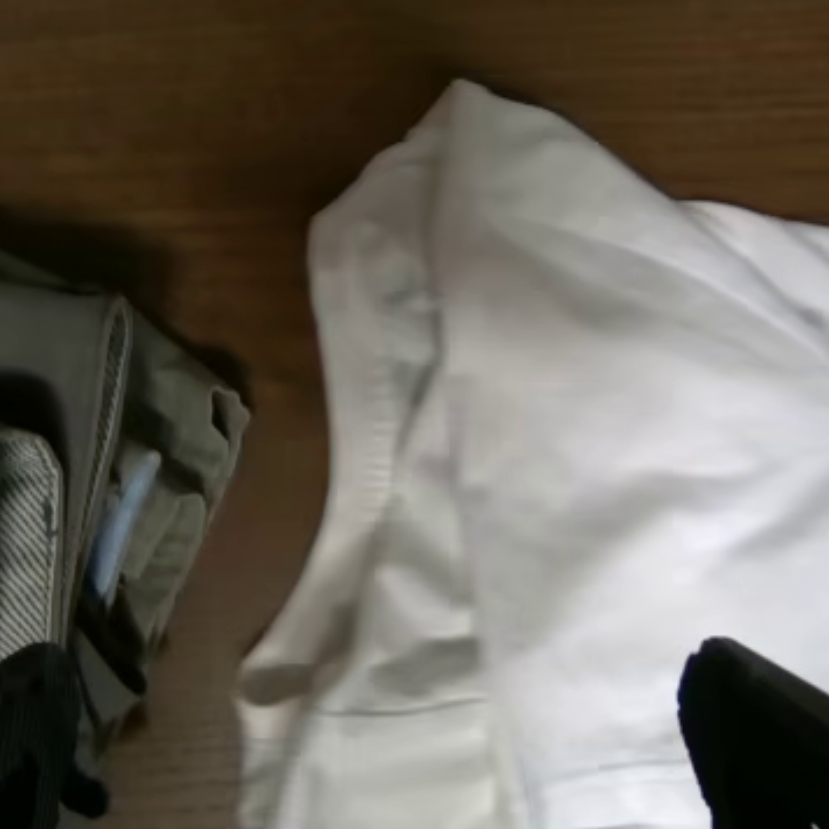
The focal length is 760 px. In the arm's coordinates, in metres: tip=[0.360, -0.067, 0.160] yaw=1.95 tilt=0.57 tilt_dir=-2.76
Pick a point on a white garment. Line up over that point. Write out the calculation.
White garment: pixel (718, 422)
Spot straight below the gripper: (377, 563)
Gap right in the picture ~ 0.117 m
Gap up in the picture ~ 0.049 m
Picture right, in the arm's axes = (cos(yaw), sin(yaw)) = (cos(1.95), sin(1.95)) = (-0.370, 0.929)
Picture up, in the arm's axes = (-sin(yaw), cos(yaw)) = (-0.929, -0.370)
Move = gap right * picture right + gap up * picture up = 0.117 * (-0.370, 0.929) + 0.049 * (-0.929, -0.370) = (-0.089, 0.091) m
Goal = tip + move = (0.360, -0.067) + (-0.089, 0.091) = (0.271, 0.024) m
Length of the move = sqrt((-0.089)**2 + 0.091**2) = 0.127 m
Lined up before the move (within 0.02 m)? 0.127 >= 0.02, so no
